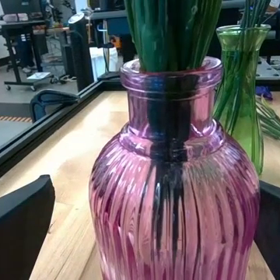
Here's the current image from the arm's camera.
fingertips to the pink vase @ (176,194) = 4 cm
